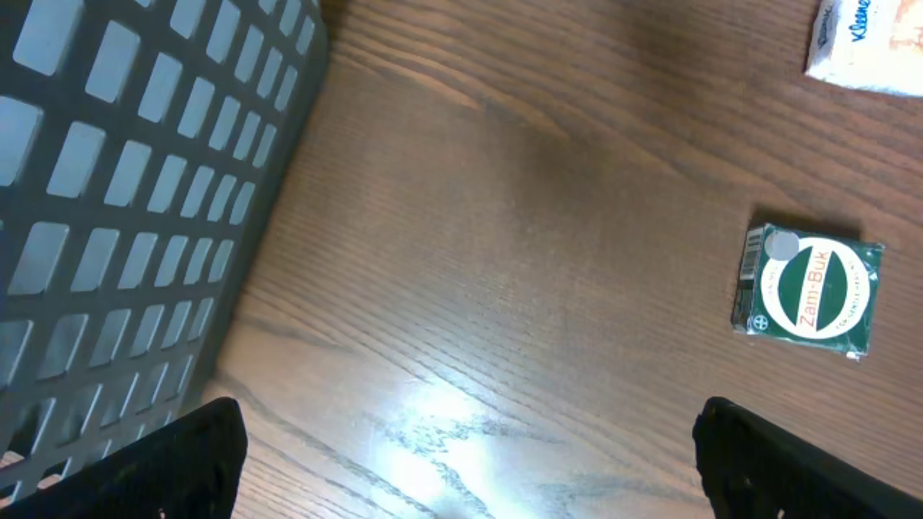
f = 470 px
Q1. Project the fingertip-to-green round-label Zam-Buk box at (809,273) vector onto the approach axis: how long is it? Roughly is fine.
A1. The approach depth from the fingertips to the green round-label Zam-Buk box is about 16 centimetres.

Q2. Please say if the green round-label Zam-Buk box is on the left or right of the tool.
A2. For alignment with the green round-label Zam-Buk box, the direction of travel is right.

